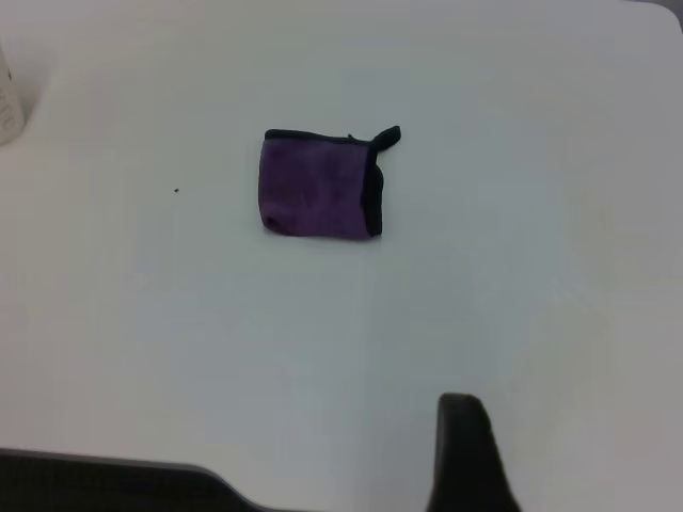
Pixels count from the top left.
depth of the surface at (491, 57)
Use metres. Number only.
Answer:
0.701
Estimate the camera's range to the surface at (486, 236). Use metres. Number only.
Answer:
0.583
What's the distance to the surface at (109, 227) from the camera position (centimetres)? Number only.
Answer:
57.7
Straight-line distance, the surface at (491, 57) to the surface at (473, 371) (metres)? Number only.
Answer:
0.363
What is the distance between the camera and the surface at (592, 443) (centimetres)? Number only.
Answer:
48.9
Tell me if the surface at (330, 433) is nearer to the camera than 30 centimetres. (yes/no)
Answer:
No
